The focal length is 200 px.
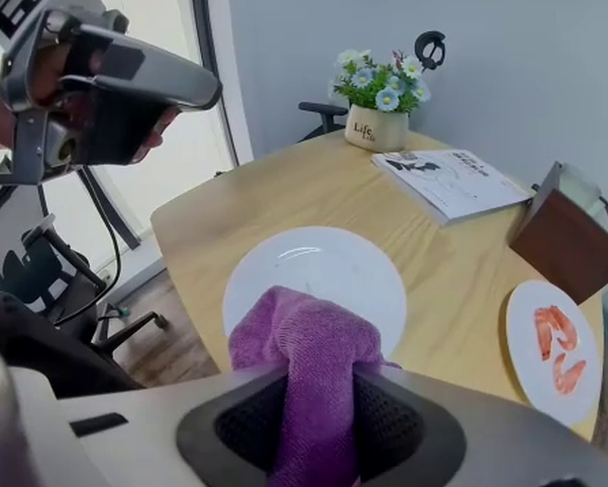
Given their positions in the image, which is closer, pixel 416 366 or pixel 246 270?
pixel 416 366

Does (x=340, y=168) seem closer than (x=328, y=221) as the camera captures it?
No

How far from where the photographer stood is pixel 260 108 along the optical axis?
118.4 centimetres

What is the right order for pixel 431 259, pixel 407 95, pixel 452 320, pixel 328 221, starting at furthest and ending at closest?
pixel 407 95, pixel 328 221, pixel 431 259, pixel 452 320

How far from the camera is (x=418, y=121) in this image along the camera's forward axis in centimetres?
125.2

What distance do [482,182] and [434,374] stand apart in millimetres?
334

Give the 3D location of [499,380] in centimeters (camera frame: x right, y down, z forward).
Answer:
(15.9, 11.0, 10.2)

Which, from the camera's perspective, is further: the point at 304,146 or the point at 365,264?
the point at 304,146

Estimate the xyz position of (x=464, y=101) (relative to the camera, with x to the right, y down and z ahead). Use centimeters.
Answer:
(96.2, -92.3, 93.5)

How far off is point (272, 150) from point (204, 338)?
57.16 inches

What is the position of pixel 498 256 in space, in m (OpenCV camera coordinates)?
(0.233, 0.010, 0.185)

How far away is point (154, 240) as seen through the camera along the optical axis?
132.5 centimetres

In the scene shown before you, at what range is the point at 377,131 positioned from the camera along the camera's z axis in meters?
0.348

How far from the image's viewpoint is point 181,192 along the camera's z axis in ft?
4.665

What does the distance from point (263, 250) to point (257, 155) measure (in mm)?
1326

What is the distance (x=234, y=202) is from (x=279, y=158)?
144 mm

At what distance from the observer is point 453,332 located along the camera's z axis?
13.8 cm

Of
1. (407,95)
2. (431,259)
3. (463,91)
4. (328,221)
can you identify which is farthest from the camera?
(463,91)

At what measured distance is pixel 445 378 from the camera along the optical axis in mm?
114

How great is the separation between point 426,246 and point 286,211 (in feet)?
0.571

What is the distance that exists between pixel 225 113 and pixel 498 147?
1.792 m

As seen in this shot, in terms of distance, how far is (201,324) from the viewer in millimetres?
166

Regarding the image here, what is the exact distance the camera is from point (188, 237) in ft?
0.812
